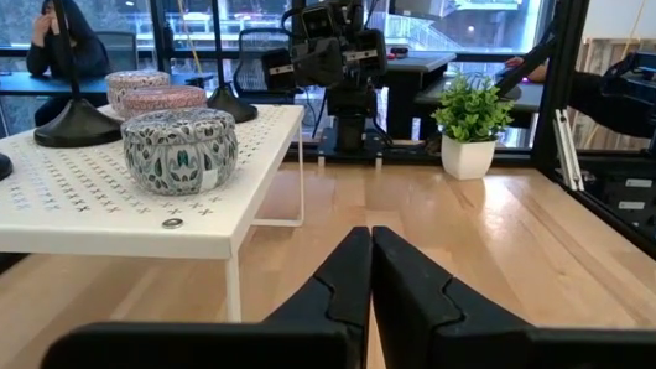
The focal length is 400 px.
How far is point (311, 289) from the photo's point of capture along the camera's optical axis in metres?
0.07

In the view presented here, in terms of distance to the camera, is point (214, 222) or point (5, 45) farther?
point (5, 45)

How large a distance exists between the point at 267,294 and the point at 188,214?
219 mm

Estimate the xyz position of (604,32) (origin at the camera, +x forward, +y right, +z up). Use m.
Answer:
(3.079, 2.181, 1.196)

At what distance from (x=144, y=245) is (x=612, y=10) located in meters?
3.87

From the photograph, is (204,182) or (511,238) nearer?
(204,182)

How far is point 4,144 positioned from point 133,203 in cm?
18.3

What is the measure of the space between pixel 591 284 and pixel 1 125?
4481 mm

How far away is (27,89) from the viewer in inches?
81.99

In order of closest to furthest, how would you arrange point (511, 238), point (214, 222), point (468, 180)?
point (214, 222)
point (511, 238)
point (468, 180)

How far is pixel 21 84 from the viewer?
2.20 m

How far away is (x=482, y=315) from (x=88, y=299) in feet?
1.41

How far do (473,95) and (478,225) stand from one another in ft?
0.77

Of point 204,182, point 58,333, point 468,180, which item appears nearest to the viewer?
point 204,182

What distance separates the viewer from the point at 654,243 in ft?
1.62

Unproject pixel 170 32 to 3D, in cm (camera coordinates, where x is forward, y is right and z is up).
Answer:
(338.5, -135.0, 130.0)

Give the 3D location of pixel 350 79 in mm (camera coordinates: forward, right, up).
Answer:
(685, 39, 180)

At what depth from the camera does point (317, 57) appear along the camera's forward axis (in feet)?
1.81

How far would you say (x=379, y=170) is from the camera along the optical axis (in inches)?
29.35

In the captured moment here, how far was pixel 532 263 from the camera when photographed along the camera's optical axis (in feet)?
1.50

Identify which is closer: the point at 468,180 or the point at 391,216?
the point at 391,216

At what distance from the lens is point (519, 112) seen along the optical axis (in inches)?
39.84

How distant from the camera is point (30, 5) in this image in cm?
335.0
